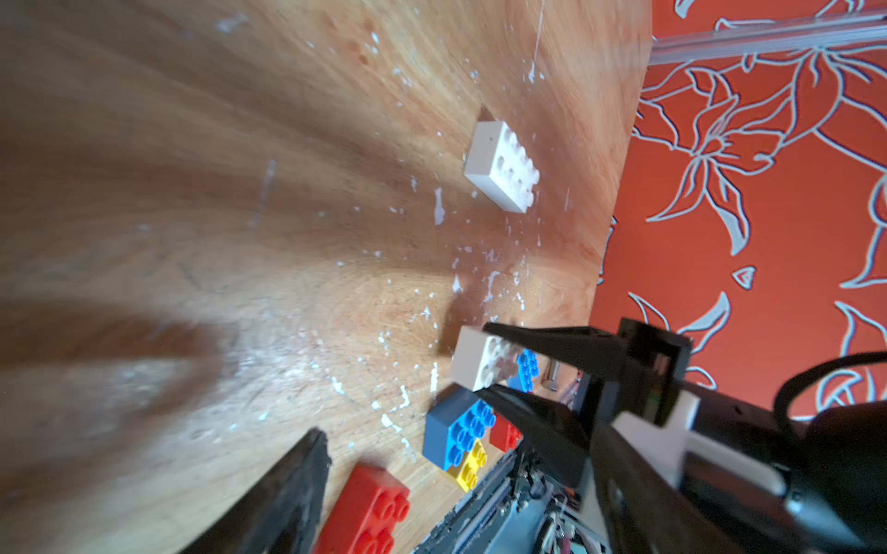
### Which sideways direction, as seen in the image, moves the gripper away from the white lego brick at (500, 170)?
left

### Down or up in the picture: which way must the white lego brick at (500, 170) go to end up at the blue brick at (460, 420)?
down

